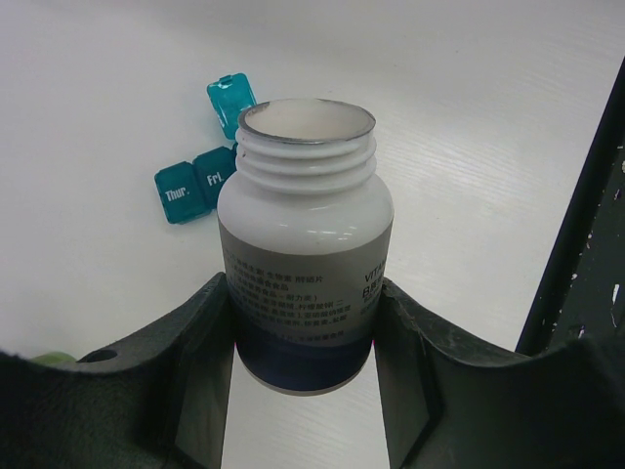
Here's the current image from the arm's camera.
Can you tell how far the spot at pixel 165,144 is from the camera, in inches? 11.4 in.
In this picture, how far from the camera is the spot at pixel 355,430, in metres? 0.267 m.
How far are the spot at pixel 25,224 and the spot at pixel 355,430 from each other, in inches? 11.4 in.
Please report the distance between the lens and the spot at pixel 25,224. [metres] 0.289 m.
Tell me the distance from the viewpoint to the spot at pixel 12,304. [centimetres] 28.5 cm.
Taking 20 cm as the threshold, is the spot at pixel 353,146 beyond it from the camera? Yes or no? No.
